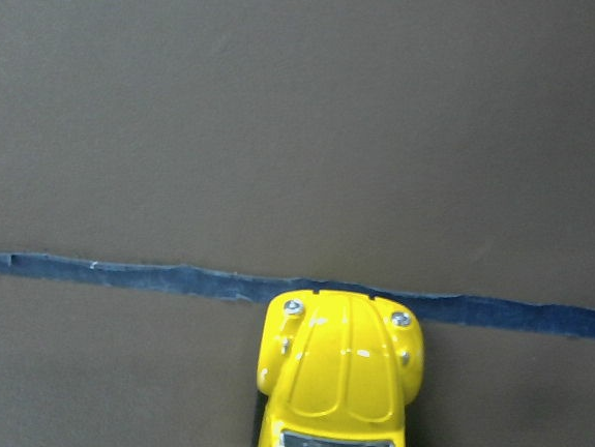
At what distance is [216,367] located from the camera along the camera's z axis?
157 millimetres

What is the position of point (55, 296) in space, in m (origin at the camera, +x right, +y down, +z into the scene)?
(-0.078, 0.023, 0.156)

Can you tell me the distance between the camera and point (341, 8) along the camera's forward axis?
6.15 inches

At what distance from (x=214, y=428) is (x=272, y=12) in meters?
0.136

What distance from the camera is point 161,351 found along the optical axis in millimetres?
157

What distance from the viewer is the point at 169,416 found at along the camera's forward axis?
0.157m

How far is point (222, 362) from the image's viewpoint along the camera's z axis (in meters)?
0.157

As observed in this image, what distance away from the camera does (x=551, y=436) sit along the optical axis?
15.9 centimetres

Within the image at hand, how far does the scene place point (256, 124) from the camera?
156 millimetres

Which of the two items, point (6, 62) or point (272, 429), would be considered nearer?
point (272, 429)

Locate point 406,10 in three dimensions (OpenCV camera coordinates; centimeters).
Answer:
(3.6, -7.0, 15.6)

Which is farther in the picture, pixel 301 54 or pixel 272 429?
pixel 301 54

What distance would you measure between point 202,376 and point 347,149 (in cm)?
8.7

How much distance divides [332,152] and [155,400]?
0.324 feet

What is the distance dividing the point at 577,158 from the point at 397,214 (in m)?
0.063

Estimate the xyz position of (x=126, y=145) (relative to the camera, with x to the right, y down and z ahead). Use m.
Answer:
(-0.055, -0.025, 0.156)

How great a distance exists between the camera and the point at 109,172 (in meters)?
0.156

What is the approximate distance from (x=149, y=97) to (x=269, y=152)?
0.139 feet

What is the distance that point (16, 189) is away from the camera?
0.155m

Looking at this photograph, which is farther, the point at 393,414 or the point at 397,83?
the point at 397,83

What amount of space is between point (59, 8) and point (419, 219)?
0.135 m
